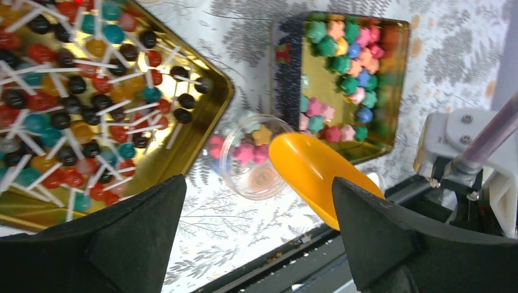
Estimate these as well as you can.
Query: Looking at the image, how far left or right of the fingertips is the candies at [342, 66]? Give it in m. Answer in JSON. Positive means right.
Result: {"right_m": 0.103}
